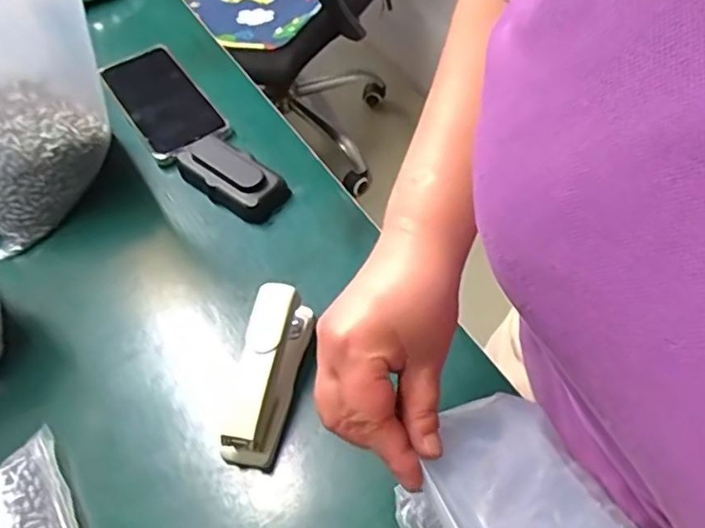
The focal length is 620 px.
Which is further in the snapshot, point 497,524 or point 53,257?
point 53,257

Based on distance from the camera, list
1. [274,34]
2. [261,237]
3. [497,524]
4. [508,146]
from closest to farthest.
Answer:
[508,146], [497,524], [261,237], [274,34]

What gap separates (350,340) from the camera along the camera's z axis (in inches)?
11.65

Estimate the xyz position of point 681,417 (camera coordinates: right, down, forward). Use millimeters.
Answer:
(87, 41, 159)

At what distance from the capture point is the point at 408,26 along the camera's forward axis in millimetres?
1625

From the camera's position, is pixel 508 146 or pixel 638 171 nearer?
pixel 638 171

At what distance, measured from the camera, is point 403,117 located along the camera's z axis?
1729 mm

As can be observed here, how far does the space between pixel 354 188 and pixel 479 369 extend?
3.663 feet

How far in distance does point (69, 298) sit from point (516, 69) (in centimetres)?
45.7

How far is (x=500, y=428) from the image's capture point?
0.34 metres

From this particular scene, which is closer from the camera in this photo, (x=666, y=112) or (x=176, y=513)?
(x=666, y=112)

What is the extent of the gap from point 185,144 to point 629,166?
0.50 m

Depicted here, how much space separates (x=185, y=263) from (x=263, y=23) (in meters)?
0.84

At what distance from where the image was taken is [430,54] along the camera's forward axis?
1730mm

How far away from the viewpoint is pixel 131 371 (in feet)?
1.58

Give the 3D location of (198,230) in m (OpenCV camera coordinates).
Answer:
(-0.135, -0.029, 0.559)

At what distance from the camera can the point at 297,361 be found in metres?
0.47

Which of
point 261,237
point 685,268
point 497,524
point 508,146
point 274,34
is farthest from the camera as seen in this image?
point 274,34

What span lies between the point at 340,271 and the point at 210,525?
0.692ft

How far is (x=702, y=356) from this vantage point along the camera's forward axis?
15.2 cm

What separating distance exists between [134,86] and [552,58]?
57.5 centimetres

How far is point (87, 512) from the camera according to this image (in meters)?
0.43

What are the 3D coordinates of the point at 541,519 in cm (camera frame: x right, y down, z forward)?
(9.6, 13.0, 31.0)
